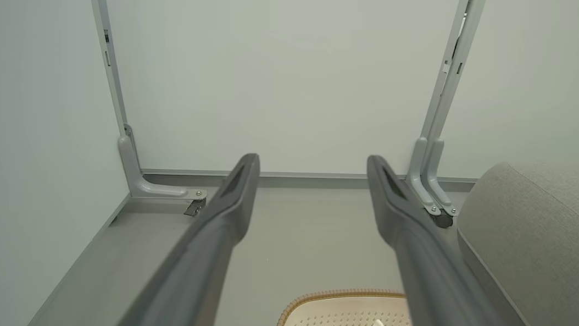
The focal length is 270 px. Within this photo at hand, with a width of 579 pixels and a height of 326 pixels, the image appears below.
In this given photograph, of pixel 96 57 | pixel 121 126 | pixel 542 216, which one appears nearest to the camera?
pixel 542 216

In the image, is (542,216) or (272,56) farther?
(272,56)

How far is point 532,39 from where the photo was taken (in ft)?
2.460

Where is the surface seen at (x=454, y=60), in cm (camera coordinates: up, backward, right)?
(31.6, -77.9, 51.1)

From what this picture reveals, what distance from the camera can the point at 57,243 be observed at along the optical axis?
20.45 inches

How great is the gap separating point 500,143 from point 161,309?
118.5 cm

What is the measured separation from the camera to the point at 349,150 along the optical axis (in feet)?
2.992

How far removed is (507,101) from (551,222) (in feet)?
1.908

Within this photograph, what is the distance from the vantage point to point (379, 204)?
90 millimetres

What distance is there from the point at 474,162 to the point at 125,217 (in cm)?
120.0

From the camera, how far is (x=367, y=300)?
48.9 cm

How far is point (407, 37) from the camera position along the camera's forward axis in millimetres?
740

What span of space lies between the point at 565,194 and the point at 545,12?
0.632 m

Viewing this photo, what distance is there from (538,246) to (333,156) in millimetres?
581

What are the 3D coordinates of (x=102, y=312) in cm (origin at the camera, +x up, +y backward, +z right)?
(-31.5, -58.3, -39.3)

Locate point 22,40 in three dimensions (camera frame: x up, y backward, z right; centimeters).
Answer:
(19.1, -40.8, -41.7)

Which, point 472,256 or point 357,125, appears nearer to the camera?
point 472,256

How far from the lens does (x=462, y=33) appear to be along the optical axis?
0.741 meters

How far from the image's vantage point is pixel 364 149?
0.911m

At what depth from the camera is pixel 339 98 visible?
2.686ft

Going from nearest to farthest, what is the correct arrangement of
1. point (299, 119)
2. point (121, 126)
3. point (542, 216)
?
point (542, 216)
point (121, 126)
point (299, 119)

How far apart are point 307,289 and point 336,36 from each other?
0.669 meters
